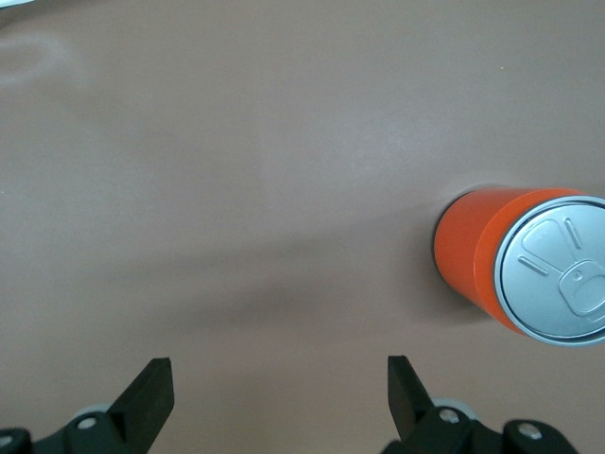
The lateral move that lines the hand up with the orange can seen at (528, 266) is 257 millimeters right.
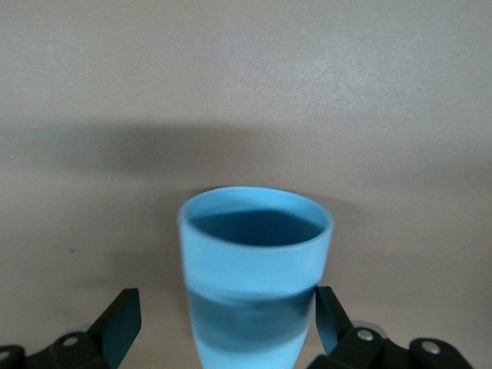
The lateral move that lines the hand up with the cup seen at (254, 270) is 14 millimeters right.
